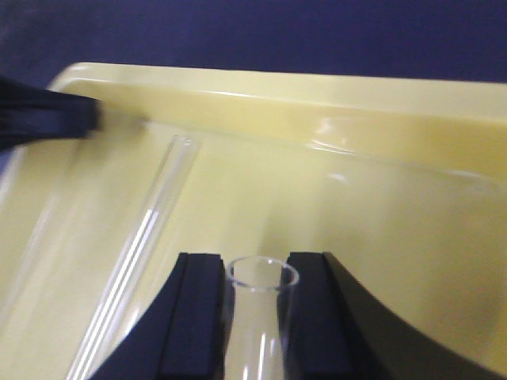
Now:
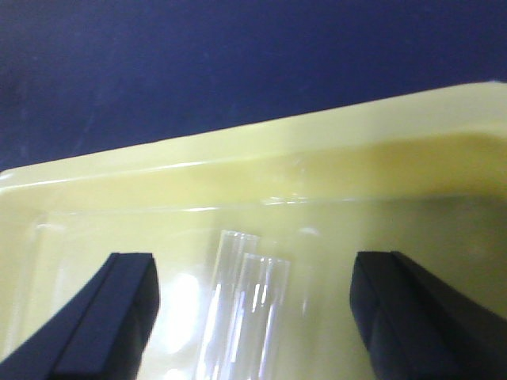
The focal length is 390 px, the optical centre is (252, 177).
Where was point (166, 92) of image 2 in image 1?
[236, 39]
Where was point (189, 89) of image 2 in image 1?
[262, 40]
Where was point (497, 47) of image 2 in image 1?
out of view
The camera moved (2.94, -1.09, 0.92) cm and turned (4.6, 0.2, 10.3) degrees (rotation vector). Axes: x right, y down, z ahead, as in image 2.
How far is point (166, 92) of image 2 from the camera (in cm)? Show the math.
Same point in image 1: (236, 39)
Lens distortion: small
Without the rotation = (236, 39) rotated by (-4.6, -0.2, -10.3) degrees = (214, 78)
Parallax in x = 214 - 166 = 48 px
Pixels from centre = 214 - 252 = -38 px
Depth = (focal length * move right - pixels from centre * move ahead) / parallax = (390 * 2.94 - (-38) * 0.92) / 48 = (1146.6 - (-34.96)) / 48 = 1181.56 / 48 = 24.6 cm
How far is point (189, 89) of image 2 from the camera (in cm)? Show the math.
Same point in image 1: (262, 40)
Lens distortion: small
Without the rotation = (262, 40) rotated by (-4.6, -0.2, -10.3) degrees = (239, 75)
Parallax in x = 239 - 189 = 50 px
Pixels from centre = 239 - 252 = -13 px
Depth = (focal length * move right - pixels from centre * move ahead) / parallax = (390 * 2.94 - (-13) * 0.92) / 50 = (1146.6 - (-11.96)) / 50 = 1158.56 / 50 = 23.2 cm
